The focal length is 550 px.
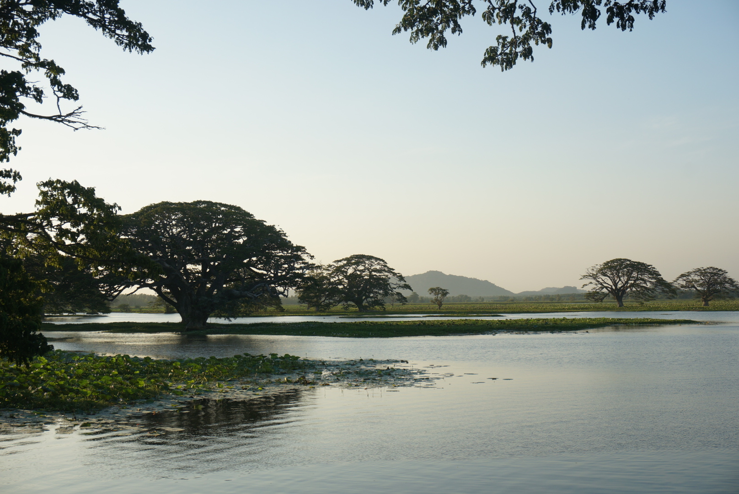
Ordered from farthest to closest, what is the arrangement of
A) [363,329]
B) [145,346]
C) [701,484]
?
[363,329] → [145,346] → [701,484]

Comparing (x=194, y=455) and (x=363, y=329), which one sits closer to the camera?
(x=194, y=455)

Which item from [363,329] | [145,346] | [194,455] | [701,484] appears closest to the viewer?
[701,484]

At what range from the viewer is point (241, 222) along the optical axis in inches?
1971

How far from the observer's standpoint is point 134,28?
1812cm

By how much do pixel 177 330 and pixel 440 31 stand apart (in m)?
42.5

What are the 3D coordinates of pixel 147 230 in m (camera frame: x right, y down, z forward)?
(-18.78, -1.41, 46.78)

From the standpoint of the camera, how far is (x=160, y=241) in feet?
155

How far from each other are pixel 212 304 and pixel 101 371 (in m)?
32.4

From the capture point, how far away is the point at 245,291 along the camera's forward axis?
51.1 meters

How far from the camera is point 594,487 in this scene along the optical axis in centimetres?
757

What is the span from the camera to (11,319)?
12.8 meters

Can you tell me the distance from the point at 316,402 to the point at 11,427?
22.2ft

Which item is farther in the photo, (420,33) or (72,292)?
(72,292)

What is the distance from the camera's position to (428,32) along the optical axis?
15078 millimetres

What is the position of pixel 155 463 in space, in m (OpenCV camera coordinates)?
(-3.38, 3.41, 8.73)

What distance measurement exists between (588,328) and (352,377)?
34123 millimetres

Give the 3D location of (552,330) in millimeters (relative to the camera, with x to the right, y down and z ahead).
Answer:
(14759, 6762, 44656)

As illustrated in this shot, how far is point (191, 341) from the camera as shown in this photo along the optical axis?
125 ft

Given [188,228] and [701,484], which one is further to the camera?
[188,228]

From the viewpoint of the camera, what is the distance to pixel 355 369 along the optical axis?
21156 mm

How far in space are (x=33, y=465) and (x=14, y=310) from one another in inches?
229

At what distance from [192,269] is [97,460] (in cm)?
4368
